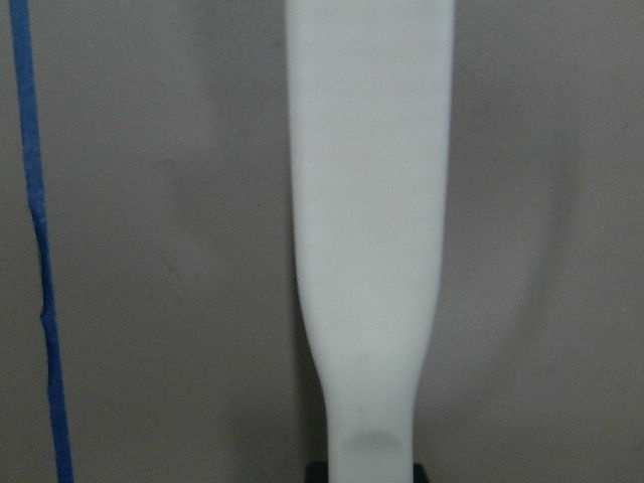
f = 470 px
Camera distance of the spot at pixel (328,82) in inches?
4.4
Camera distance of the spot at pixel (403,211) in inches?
4.6
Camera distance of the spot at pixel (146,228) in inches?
10.1
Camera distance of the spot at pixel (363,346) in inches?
4.9
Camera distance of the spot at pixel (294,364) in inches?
10.6
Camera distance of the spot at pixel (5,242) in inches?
10.2
